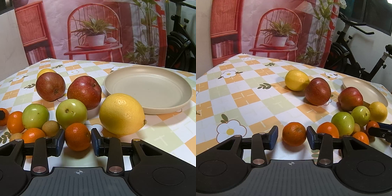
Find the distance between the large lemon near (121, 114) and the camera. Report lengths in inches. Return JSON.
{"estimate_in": 6.1}
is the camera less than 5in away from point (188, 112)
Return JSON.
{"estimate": false}
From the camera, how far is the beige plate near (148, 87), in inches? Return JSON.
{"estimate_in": 11.2}
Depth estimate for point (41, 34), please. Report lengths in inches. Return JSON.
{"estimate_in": 30.1}
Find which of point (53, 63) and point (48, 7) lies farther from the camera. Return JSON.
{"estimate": "point (48, 7)"}
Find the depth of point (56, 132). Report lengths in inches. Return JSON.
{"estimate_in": 7.1}
